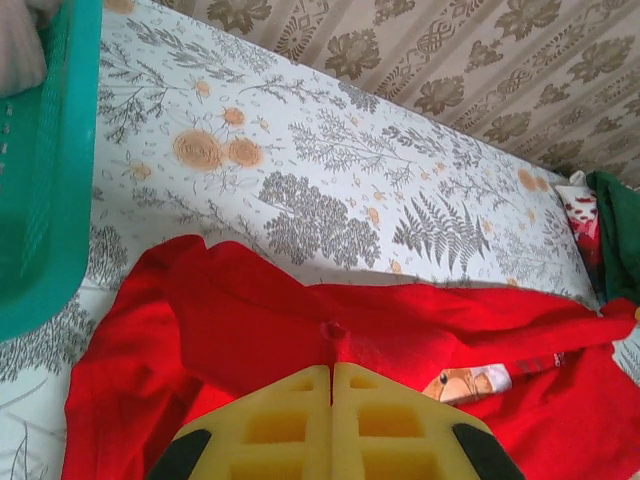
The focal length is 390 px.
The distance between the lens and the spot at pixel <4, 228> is 23.4 cm.
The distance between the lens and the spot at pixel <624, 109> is 56.6 cm.
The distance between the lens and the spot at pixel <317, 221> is 36.1 cm.
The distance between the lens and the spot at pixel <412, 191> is 44.8 cm.
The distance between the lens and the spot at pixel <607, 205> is 57.2 cm.
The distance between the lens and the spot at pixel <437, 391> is 35.2 cm.
